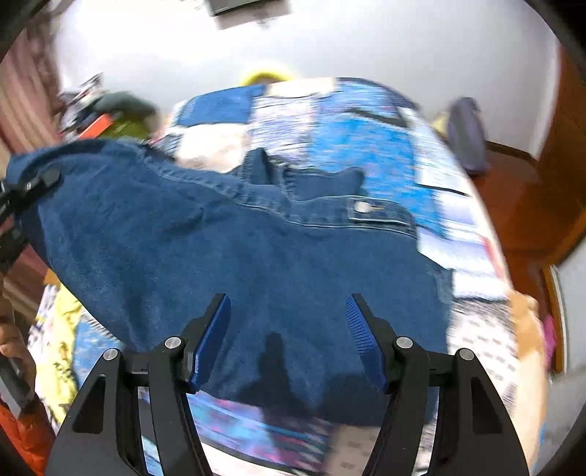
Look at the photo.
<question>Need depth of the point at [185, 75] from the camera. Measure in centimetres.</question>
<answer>104.7 centimetres</answer>
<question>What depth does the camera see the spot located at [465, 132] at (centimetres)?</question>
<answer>85.4 centimetres</answer>
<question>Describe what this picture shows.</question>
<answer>A dark blue denim garment is spread over a colourful patchwork cover on a bed, with one side of it held up by another gripper at the left and black gripper fingers with blue pads in the foreground.</answer>
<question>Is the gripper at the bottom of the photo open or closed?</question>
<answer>Open</answer>
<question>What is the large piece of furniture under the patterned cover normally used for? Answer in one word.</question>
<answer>Sleeping</answer>
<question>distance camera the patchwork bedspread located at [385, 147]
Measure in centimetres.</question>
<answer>39.2 centimetres</answer>
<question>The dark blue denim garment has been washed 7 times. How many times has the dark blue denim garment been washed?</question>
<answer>7 times</answer>
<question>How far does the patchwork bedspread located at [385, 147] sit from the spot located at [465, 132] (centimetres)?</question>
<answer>102.5 centimetres</answer>
